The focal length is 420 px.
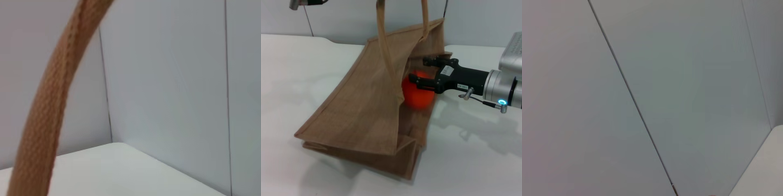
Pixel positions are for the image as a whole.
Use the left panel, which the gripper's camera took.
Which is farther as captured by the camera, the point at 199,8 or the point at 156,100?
the point at 156,100

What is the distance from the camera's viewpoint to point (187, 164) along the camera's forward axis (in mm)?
707

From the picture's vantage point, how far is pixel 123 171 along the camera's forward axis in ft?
2.509

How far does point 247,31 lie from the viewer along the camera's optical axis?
51.3 centimetres

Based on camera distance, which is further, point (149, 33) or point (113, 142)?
point (113, 142)

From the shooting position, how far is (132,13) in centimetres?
79.0

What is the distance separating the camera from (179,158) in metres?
0.729

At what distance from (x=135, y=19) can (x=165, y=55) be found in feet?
0.383

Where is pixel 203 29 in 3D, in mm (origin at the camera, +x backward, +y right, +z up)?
(-599, 102, 96)

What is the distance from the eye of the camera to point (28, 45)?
2.948 ft

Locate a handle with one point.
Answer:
(45, 161)

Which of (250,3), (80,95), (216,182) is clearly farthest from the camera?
(80,95)

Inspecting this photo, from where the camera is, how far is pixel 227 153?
0.595 m

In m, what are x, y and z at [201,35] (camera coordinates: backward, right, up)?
(-0.604, 0.101, 0.088)

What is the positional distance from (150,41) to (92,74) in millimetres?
234

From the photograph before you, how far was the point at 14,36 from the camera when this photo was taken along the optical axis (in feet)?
2.901

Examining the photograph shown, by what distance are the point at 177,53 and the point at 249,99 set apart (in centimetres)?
17.9

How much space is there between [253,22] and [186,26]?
14.9cm
